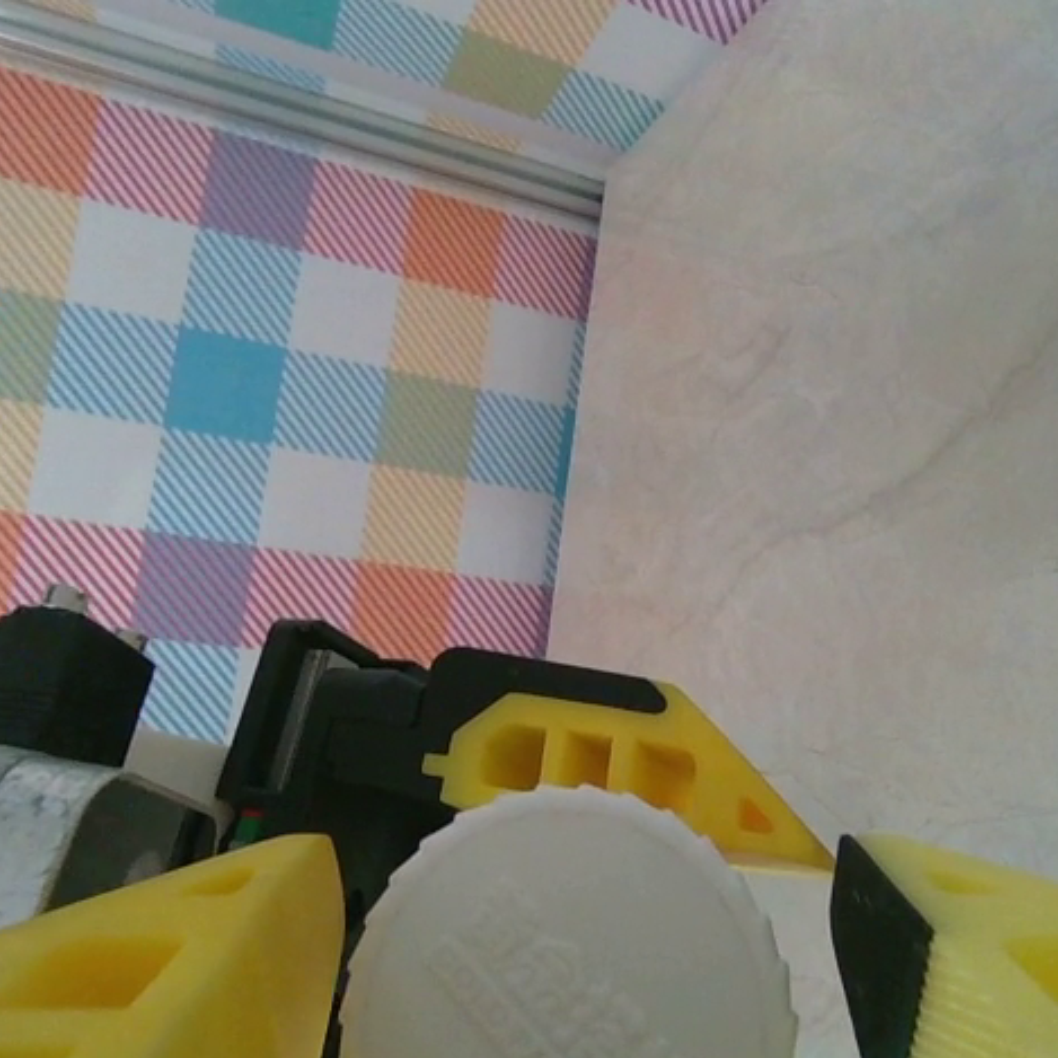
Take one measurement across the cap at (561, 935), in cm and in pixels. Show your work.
Actual size ~ 3.8 cm
Endpoints: (364, 935), (772, 935)
Size in the image = 772 - 364 = 408 px
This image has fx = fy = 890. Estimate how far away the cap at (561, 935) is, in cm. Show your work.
Distance = focal length * actual size / size in the image = 890 * 3.8 / 408 = 8.3 cm
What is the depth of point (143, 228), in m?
0.73
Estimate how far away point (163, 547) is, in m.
0.73
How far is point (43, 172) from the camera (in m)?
0.71
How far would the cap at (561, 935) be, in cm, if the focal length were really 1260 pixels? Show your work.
Distance = focal length * actual size / size in the image = 1260 * 3.8 / 408 = 11.7 cm
